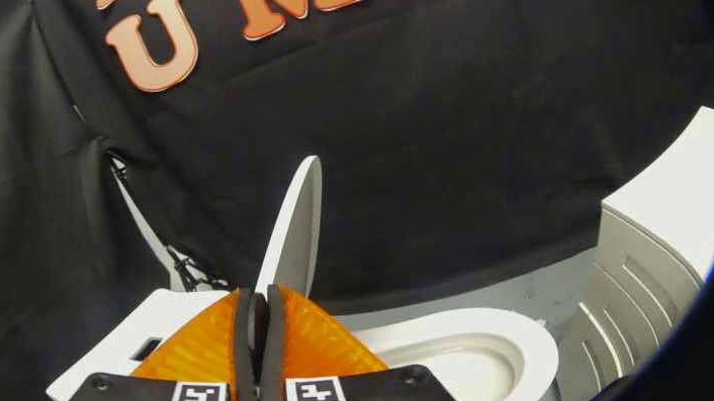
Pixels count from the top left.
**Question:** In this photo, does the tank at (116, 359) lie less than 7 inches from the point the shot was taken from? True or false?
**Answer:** false

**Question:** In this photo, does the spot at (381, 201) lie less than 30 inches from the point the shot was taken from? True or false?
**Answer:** false

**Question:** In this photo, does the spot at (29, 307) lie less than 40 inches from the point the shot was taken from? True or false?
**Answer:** true

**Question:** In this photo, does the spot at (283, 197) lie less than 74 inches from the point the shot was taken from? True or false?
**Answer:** true

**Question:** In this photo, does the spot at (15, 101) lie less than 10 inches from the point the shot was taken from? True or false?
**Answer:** false

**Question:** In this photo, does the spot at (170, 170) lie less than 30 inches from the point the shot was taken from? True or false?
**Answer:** false

